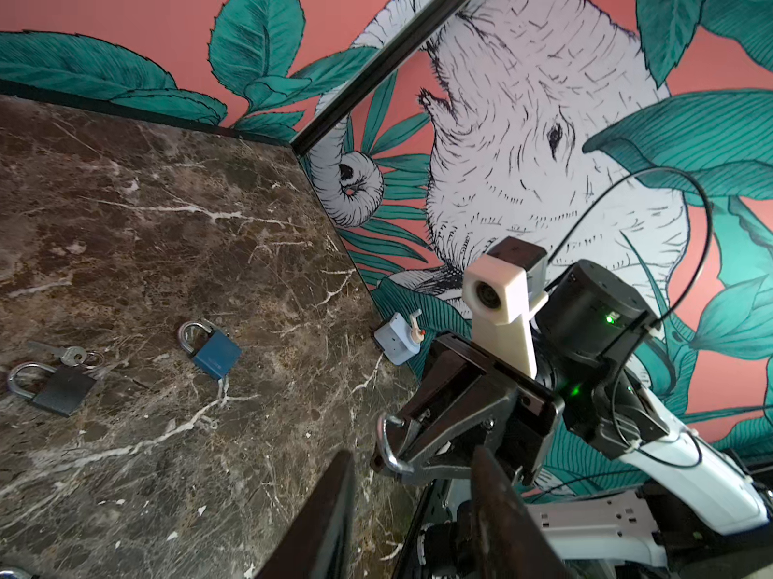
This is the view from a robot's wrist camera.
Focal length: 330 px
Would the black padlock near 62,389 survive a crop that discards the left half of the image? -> no
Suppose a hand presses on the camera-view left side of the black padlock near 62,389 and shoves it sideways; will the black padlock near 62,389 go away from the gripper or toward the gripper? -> toward the gripper
